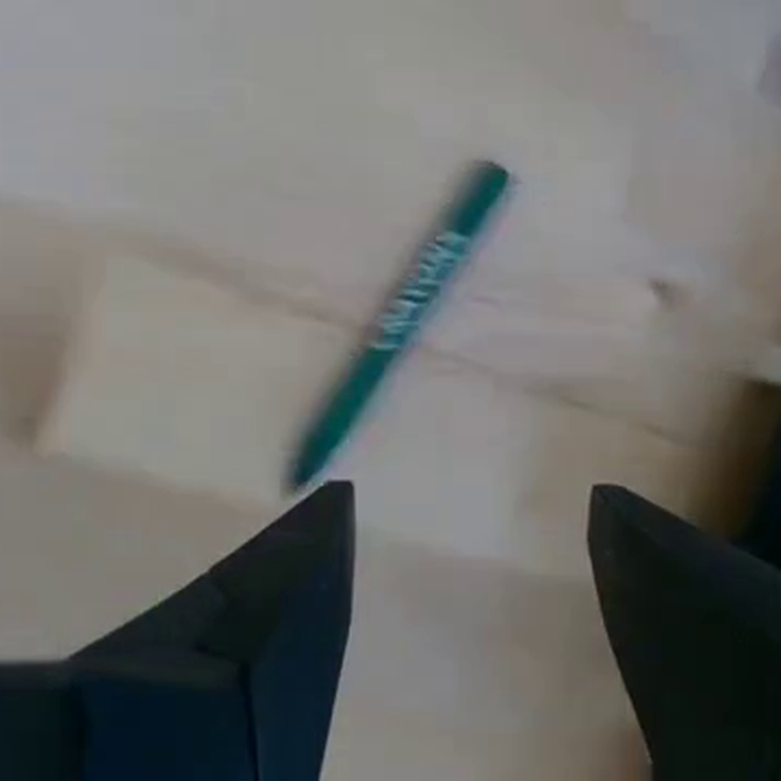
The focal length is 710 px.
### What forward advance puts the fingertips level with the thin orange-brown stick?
I don't see a thin orange-brown stick.

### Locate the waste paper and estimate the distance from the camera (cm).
I can't spot any waste paper.

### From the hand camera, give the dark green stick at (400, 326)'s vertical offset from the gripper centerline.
up by 1.1 cm

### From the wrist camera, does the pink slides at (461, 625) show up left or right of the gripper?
I don't see any pink slides in this image.

